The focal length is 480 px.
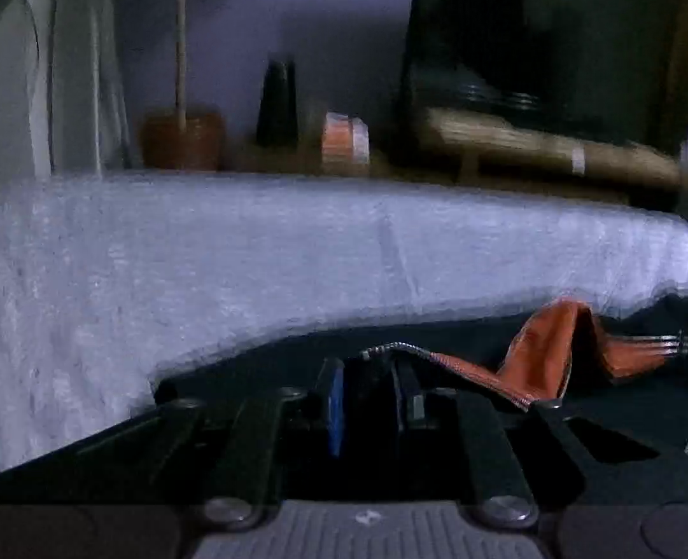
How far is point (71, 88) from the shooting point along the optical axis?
1.061 meters

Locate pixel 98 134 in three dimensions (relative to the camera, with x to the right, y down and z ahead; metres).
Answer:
(-0.663, -0.383, 1.130)

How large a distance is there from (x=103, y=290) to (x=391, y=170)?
0.924 metres

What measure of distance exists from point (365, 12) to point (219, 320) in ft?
4.165

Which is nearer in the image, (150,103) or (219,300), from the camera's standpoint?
(219,300)

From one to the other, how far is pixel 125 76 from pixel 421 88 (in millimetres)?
930

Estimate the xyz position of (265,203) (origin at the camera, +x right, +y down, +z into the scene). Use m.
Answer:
(-0.106, -0.102, 0.640)

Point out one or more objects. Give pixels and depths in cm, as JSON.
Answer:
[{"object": "low wooden stand", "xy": [547, 147], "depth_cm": 118.1}, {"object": "TV", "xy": [554, 20], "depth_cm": 113.7}]

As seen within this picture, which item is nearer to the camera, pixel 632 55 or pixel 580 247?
pixel 580 247

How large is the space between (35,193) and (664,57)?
174.6cm

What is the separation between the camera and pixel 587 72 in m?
1.233

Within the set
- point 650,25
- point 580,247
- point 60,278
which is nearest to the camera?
point 60,278

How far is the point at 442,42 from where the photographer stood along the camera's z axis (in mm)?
1174

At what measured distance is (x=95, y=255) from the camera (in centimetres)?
49.4

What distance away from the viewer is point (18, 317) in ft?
1.266

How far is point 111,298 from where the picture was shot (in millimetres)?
431

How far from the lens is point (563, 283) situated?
0.528 meters

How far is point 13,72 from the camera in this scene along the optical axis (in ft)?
3.064
